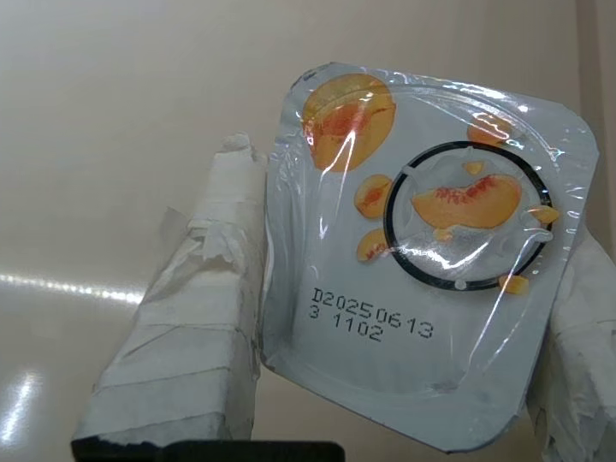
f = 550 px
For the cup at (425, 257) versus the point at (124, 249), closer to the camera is the cup at (425, 257).
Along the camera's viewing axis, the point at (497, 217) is 11 centimetres out.
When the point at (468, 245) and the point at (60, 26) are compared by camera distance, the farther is the point at (60, 26).
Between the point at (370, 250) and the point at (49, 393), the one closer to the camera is the point at (370, 250).
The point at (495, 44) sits 32 centimetres from the camera.
